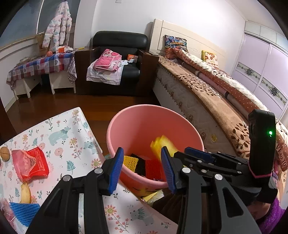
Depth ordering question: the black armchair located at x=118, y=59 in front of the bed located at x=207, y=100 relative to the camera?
No
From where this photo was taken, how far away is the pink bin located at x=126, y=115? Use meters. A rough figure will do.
0.28 m
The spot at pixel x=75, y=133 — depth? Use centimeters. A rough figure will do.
23 cm
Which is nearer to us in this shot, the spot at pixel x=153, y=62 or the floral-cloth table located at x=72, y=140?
The floral-cloth table located at x=72, y=140
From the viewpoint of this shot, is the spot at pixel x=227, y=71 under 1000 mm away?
No
